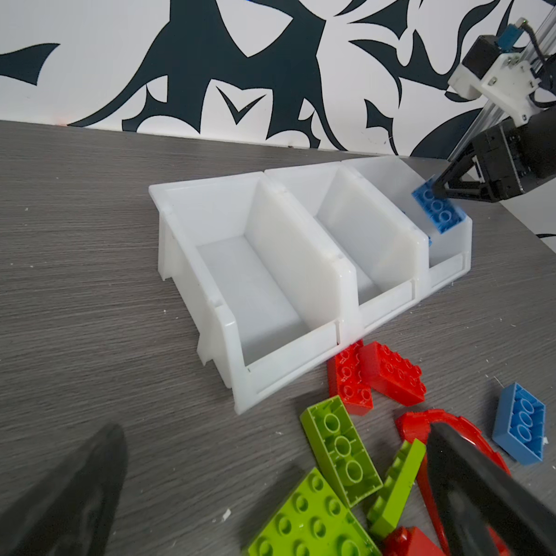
the blue brick near (520,423) size along longest axis ... 6.6 cm
depth of the red arch near (418,423) ... 27.0 cm
